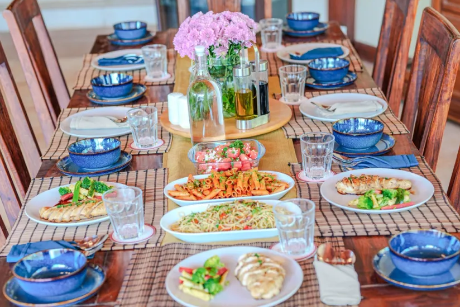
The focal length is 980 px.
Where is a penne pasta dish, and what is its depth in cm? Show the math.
Location: (229, 185)
Edges: (168, 192), (287, 183)
Apparent size = √((287 - 168)² + (192 - 183)²) = 119 px
True size ≈ 27.1 cm
Distance = focal length × true size / apparent size = 980 × 27.1 / 119 = 223.2 cm
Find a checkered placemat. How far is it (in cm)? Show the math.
Location: (171, 254)
Edges: (124, 278), (343, 248)
Apparent size = √((343 - 124)² + (278 - 248)²) = 221 px
True size ≈ 44.2 cm
Distance = focal length × true size / apparent size = 980 × 44.2 / 221 = 196.0 cm
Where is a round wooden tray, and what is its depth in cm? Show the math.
Location: (230, 124)
Edges: (166, 130), (291, 116)
Apparent size = √((291 - 166)² + (130 - 116)²) = 126 px
True size ≈ 34.3 cm
Distance = focal length × true size / apparent size = 980 × 34.3 / 126 = 266.8 cm
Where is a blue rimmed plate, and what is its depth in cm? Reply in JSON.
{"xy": [422, 282], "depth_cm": 187.1}
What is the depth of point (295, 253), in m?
1.992
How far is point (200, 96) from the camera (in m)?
2.505
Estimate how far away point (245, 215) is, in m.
2.090
